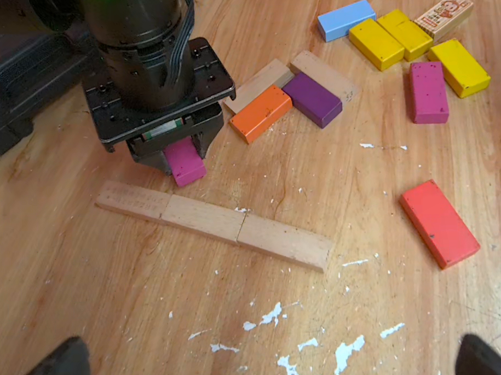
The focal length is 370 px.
[request] The light blue block near (343,18) would end up on which side, left or right, if the picture were turned through 180°?
[reply] Left
[request] Which way, left or right, is the correct direction to pan the camera to centre the red block near (449,240)?
[reply] Right
[request] If the light blue block near (343,18) and the red block near (449,240) are sorted by x with reverse=False, which ends up last, the red block near (449,240) or the light blue block near (343,18)?
[reply] The red block
[request] Using the usual image convention with the origin at the top-left corner, which has a smaller row index: the red block near (449,240) or the light blue block near (343,18)?
[reply] The light blue block
